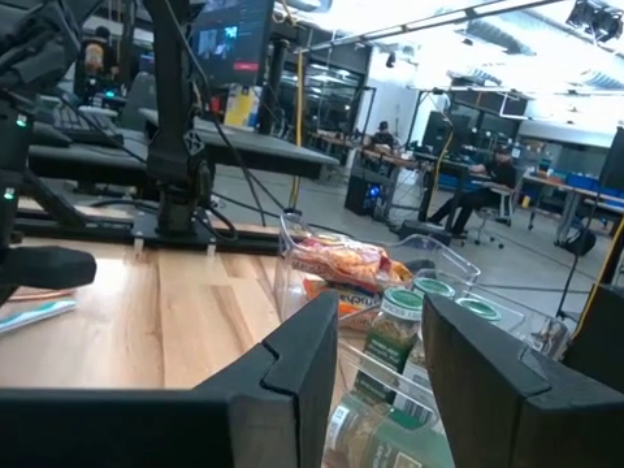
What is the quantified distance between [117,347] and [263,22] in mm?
800

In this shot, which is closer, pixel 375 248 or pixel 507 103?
pixel 375 248

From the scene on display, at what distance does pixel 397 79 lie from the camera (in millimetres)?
4922

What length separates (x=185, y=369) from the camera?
373 mm

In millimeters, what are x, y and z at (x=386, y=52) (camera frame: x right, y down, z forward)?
(882, -2128, 4867)

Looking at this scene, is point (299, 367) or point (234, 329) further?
point (234, 329)

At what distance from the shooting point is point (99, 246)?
1.920ft

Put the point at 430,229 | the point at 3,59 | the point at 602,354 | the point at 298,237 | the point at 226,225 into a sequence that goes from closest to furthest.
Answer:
the point at 3,59 < the point at 298,237 < the point at 226,225 < the point at 602,354 < the point at 430,229

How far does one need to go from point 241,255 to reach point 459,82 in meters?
4.918

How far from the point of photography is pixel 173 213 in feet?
2.080

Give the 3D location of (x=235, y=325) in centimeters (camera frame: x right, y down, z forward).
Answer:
(-8.1, 9.8, 46.0)

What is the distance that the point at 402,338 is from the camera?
13.09 inches

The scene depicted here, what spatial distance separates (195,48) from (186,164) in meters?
0.794

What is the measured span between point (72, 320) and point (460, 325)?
42.2 centimetres

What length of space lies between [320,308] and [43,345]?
366 mm

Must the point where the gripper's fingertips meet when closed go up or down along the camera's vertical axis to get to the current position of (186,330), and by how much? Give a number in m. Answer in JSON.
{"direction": "down", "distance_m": 0.078}

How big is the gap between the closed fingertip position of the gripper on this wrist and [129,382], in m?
0.305

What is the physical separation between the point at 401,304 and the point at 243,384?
0.296m

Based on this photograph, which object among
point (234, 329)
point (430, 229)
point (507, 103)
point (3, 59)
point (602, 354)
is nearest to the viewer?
point (3, 59)

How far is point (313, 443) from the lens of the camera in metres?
0.077

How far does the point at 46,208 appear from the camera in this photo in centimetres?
57.8

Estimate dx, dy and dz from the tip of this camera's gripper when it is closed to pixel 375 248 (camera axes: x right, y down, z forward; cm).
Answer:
(5.9, 0.0, 40.9)

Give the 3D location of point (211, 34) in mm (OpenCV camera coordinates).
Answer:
(-269, -539, 1157)

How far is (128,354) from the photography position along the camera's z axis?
378 millimetres

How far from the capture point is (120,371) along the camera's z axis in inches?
14.01

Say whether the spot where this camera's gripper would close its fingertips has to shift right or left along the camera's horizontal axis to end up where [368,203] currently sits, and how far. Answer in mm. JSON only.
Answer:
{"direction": "right", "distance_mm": 546}

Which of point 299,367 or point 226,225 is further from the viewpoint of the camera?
point 226,225
